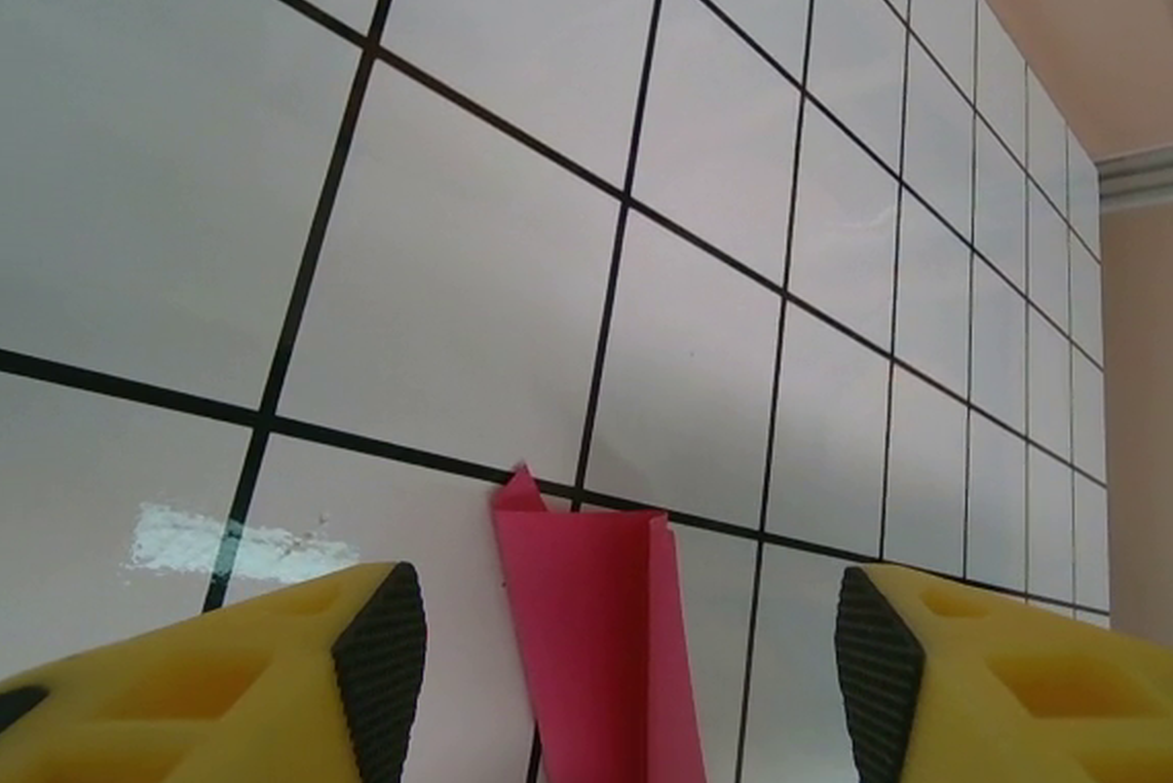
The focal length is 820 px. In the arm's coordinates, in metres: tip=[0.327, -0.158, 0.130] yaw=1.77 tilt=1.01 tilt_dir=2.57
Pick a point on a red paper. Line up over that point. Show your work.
Red paper: pixel (592, 576)
Going straight down, the gripper lands at: (215, 535)
Offset right in the picture ≈ 0.111 m
Offset up in the picture ≈ -0.018 m
Picture right, in the arm's axes = (cos(yaw), sin(yaw)) = (cos(1.77), sin(1.77)) = (-0.198, 0.980)
Picture up, in the arm's axes = (-sin(yaw), cos(yaw)) = (-0.980, -0.198)
Move = offset right × picture right + offset up × picture up = 0.111 × (-0.198, 0.980) + (-0.018) × (-0.980, -0.198) = (-0.004, 0.112) m
Target = tip + move = (0.327, -0.158) + (-0.004, 0.112) = (0.323, -0.046) m
Distance to move = √((-0.004)² + 0.112²) = 0.112 m
Lined up before the move (within 0.02 m)? 0.112 ≥ 0.02, so no
